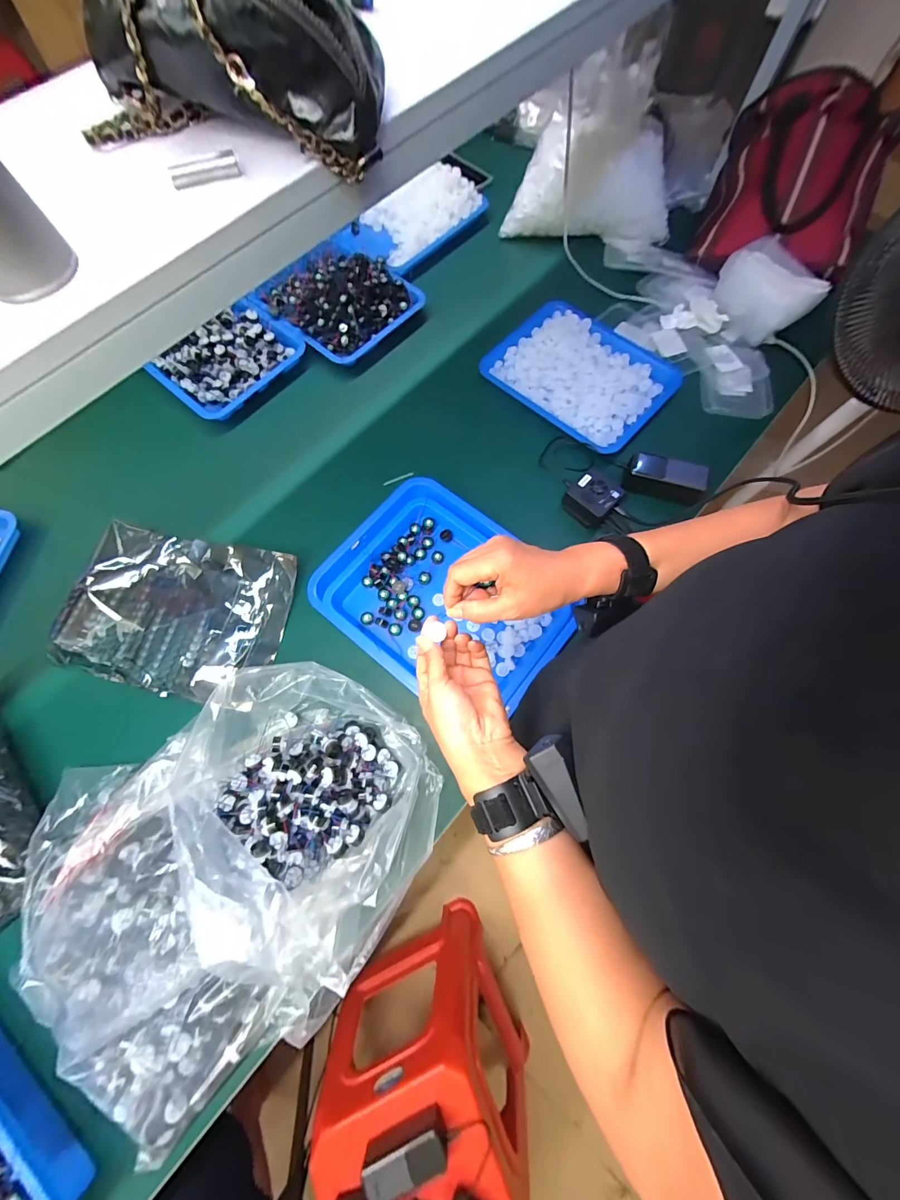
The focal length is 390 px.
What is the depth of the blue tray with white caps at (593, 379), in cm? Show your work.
Edges: (514, 331), (650, 418)
Actual size ≈ 31.4 cm
Size in pixels = √((650 - 514)² + (418 - 331)²) = 161 px
Distance from the camera = focal length · actual size / size in pixels = 390 · 31.4 / 161 = 76.1 cm
